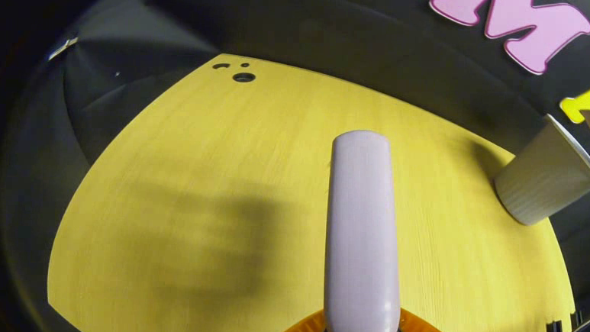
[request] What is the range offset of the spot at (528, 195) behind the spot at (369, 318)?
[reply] Around 26.5 centimetres.
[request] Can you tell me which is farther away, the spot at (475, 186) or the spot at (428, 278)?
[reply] The spot at (475, 186).
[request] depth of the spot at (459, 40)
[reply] Around 39.5 centimetres.
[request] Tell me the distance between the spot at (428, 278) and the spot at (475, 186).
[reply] Around 30.7 centimetres.
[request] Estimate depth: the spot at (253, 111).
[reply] Around 45.8 centimetres.
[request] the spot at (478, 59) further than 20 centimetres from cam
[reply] Yes.
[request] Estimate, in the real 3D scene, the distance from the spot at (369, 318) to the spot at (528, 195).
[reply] Around 53.8 centimetres.
